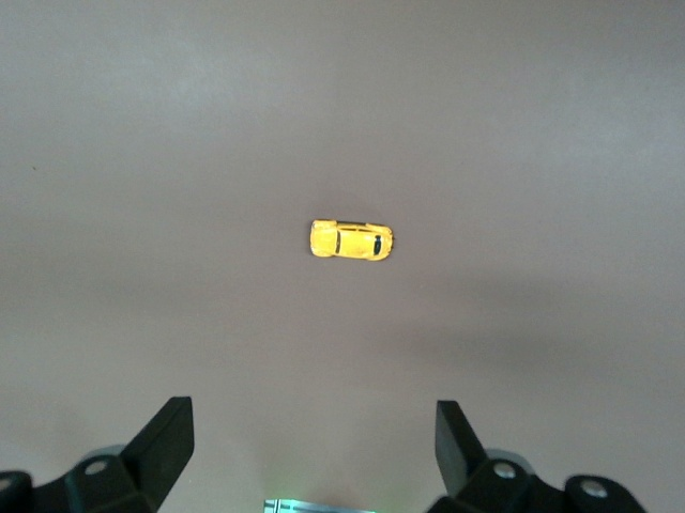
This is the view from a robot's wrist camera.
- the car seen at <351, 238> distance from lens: 52.0 cm.
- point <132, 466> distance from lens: 11.5 cm.
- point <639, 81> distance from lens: 49.9 cm.
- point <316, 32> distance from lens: 49.6 cm.
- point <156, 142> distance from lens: 53.1 cm.
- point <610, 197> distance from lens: 53.2 cm.
